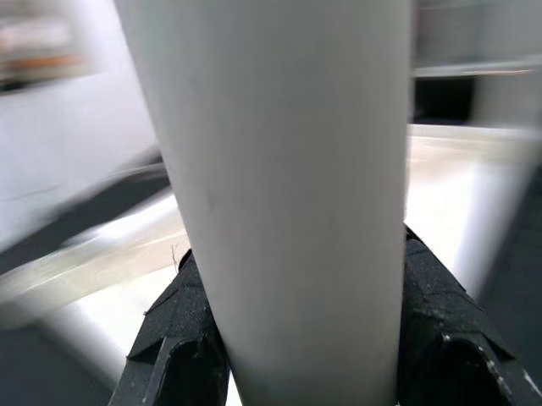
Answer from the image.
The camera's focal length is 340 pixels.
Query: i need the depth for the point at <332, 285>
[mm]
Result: 53 mm
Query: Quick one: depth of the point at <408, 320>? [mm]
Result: 62 mm
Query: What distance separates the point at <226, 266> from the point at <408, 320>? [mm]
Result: 35 mm
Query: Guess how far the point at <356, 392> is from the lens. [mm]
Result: 61 mm
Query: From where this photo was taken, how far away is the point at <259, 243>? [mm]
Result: 52 mm
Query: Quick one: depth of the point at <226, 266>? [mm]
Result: 54 mm
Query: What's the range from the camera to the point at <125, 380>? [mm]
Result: 56 mm
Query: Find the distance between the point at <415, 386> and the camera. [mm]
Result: 62 mm
